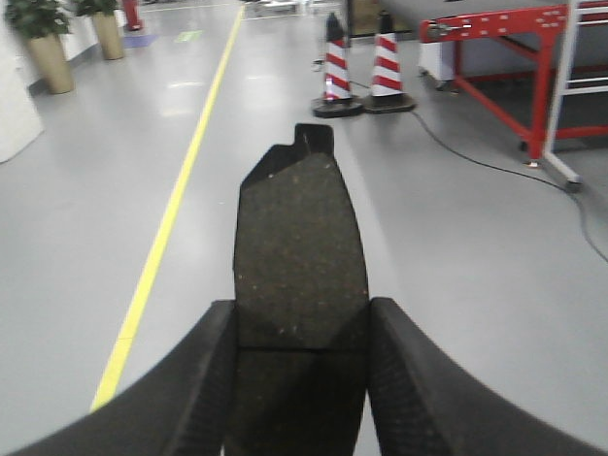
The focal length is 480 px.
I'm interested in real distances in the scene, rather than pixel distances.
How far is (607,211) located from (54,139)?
3.450 metres

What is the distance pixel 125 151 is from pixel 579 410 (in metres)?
2.829

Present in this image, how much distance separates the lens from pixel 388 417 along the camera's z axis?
100 millimetres

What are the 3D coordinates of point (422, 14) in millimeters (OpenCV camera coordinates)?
(554, -1010, 2248)

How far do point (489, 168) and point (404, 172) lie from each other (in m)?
0.443

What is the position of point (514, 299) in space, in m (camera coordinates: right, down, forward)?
(0.739, 0.251, 1.714)

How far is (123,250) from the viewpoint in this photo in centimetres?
213.7

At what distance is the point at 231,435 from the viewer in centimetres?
12.1

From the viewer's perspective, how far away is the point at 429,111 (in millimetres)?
3396

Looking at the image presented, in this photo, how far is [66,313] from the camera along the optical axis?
1.800 m

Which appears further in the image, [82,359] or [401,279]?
[401,279]

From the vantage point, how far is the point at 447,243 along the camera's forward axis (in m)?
2.034

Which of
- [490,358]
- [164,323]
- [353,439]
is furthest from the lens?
[164,323]

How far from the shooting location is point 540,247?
195.2 centimetres

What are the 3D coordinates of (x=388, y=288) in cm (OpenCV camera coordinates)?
(31.7, 22.7, 181.0)

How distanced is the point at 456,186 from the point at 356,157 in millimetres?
642

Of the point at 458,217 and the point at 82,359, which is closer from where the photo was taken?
the point at 82,359

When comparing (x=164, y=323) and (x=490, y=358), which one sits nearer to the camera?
(x=490, y=358)

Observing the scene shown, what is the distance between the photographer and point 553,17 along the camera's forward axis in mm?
2149

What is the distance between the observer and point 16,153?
3239mm

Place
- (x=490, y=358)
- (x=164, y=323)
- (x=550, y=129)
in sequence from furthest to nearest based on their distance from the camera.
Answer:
(x=550, y=129)
(x=164, y=323)
(x=490, y=358)

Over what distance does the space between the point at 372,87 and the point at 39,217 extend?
228.4cm

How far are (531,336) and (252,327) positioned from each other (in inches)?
65.24
